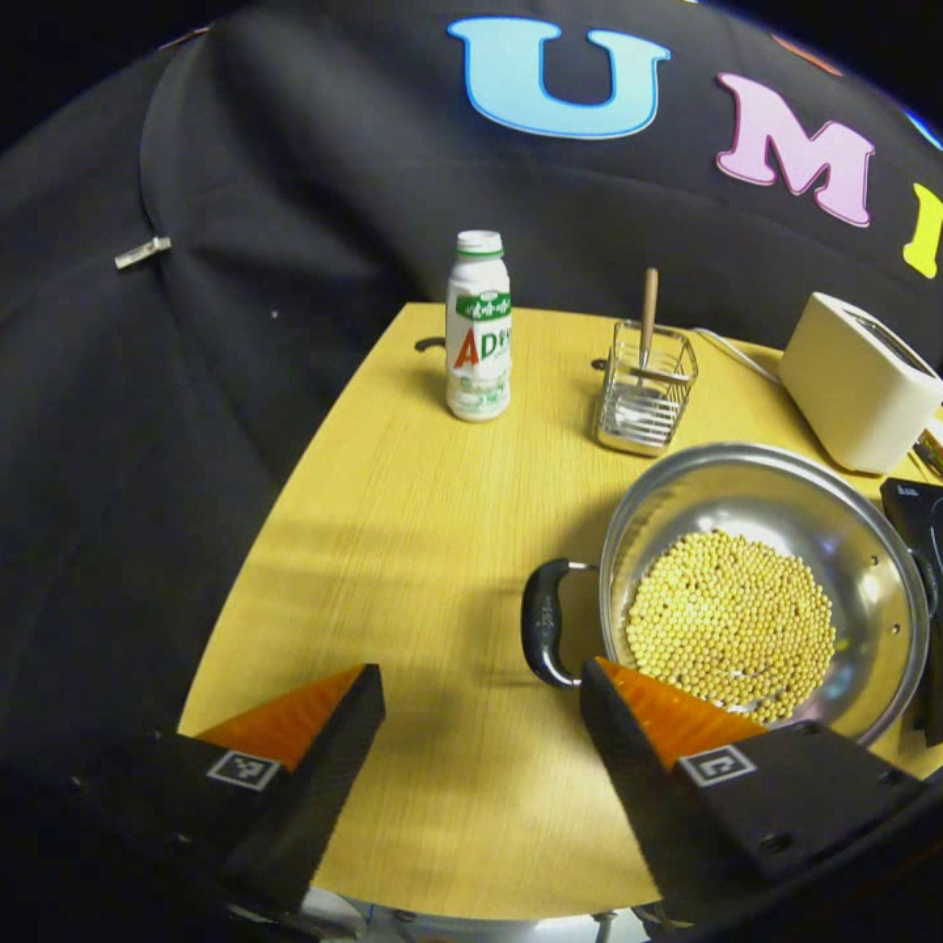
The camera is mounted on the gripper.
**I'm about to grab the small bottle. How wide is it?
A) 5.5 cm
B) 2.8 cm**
A) 5.5 cm

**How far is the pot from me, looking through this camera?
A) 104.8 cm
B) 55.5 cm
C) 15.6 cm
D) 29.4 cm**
D) 29.4 cm

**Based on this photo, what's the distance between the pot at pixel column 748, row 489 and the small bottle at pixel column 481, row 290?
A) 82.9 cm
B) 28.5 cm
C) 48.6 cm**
B) 28.5 cm

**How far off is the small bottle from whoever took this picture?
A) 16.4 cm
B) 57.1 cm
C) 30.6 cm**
C) 30.6 cm

